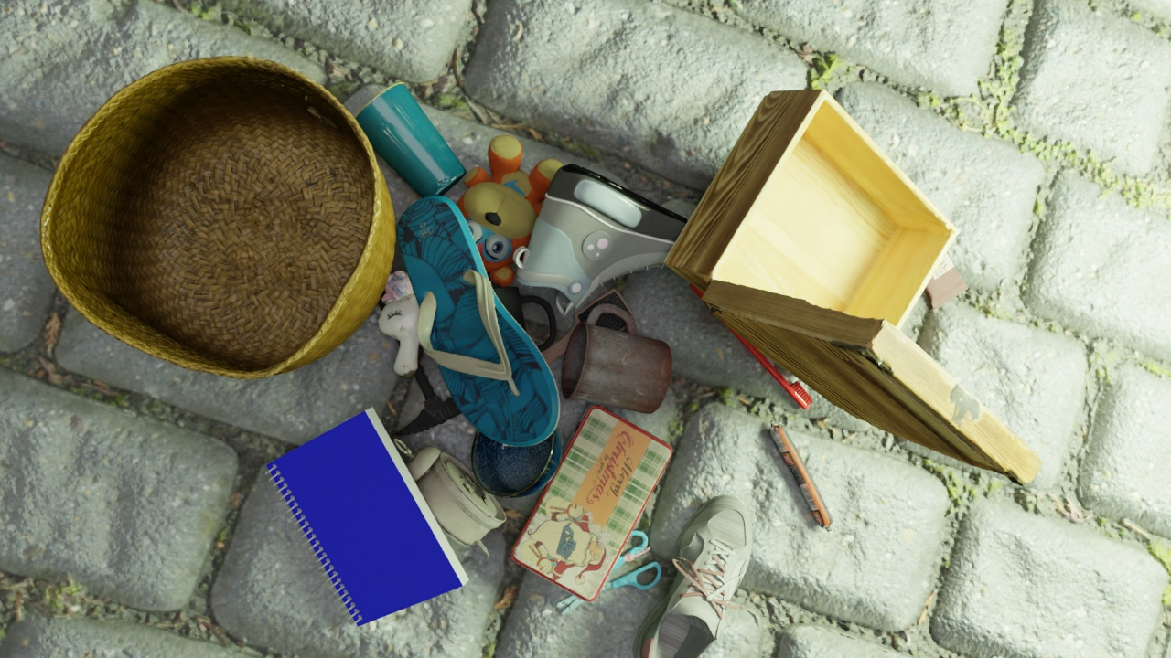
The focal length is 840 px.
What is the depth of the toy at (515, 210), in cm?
95.9
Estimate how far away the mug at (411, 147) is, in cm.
95.4
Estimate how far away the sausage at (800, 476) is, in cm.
103.2
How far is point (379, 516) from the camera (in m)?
0.901
